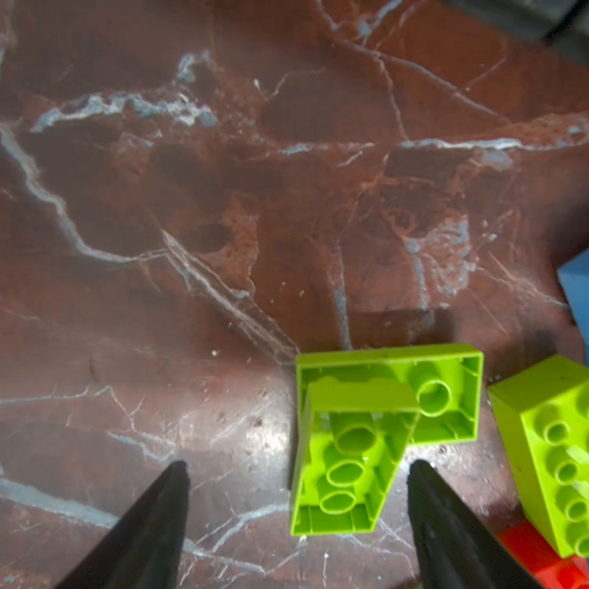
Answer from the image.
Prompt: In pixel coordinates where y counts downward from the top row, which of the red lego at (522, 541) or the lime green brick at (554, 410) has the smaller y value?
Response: the lime green brick

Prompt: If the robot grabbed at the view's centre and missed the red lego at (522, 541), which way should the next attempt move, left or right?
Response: right

